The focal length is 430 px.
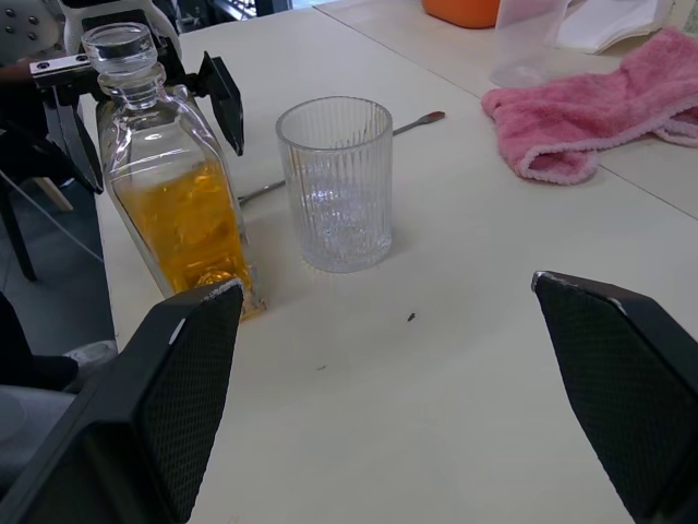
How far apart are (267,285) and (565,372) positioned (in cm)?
22.0

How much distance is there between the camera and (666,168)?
1.158ft

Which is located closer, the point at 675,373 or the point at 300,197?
the point at 675,373

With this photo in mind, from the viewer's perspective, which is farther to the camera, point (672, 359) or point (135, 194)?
point (135, 194)

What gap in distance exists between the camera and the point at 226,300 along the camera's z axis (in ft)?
0.279

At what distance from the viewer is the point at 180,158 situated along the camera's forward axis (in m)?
0.196

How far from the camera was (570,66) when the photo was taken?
0.512m

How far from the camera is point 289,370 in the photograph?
0.239 meters

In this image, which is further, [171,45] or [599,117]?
[599,117]

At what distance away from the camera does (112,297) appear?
0.928 ft

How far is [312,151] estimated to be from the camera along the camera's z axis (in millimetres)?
232

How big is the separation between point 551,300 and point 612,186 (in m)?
0.299

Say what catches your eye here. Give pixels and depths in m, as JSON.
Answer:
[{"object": "pink cloth", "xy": [600, 121], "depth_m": 0.371}]

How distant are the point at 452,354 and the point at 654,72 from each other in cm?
36.1

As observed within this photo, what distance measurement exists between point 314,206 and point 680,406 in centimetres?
21.5

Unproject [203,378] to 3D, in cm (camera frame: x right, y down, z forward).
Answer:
(-2.7, 2.2, 7.7)

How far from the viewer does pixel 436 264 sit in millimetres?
292

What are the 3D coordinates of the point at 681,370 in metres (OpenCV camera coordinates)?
(0.047, 0.016, 0.062)
